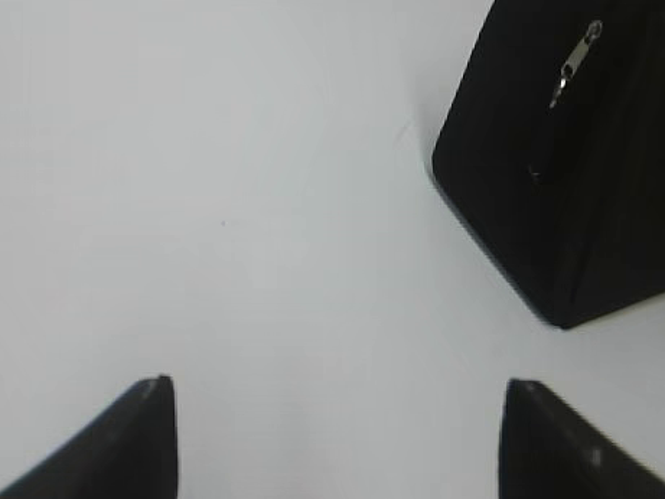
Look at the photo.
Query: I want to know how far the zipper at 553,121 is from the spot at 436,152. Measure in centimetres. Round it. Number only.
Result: 13
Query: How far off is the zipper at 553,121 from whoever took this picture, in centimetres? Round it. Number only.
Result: 36
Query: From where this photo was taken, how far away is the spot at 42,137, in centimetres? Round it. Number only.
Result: 52
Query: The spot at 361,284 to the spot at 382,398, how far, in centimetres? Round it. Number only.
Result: 8
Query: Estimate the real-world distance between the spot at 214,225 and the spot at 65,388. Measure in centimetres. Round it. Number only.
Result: 14
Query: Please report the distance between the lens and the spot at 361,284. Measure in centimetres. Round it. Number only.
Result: 44
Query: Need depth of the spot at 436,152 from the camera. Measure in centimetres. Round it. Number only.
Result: 48
